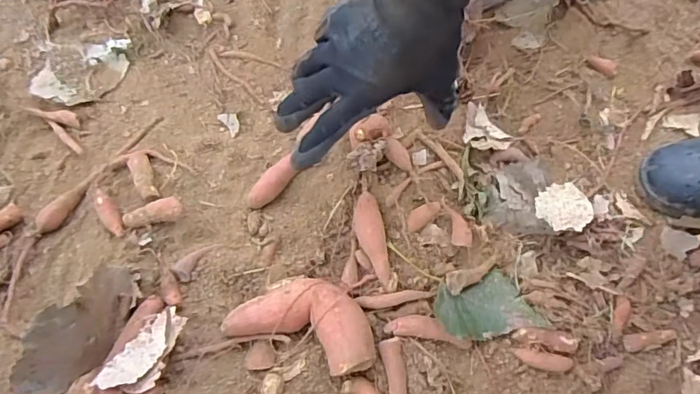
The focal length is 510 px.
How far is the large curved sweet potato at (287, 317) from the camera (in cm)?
39.9
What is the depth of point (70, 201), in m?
0.485
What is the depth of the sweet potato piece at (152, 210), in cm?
46.9
